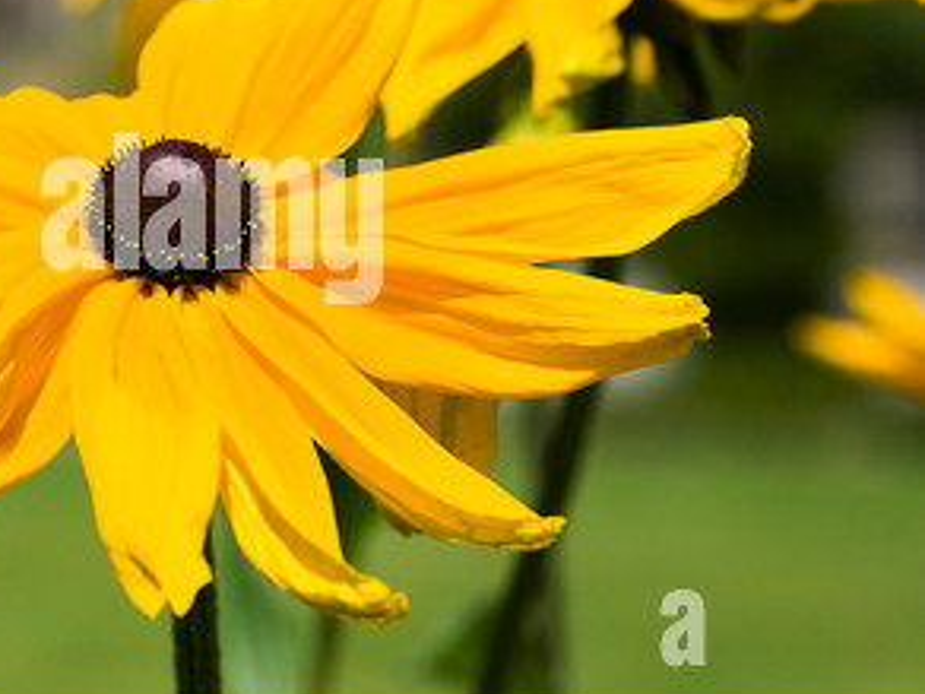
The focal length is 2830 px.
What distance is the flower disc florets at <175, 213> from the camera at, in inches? roughly 11.8 in
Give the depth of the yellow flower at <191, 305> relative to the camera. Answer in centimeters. roughly 30.1 cm
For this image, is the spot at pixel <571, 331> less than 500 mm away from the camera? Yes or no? yes
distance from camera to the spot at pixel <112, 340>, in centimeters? roughly 29.4 cm
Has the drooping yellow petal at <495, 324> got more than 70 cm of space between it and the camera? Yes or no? no
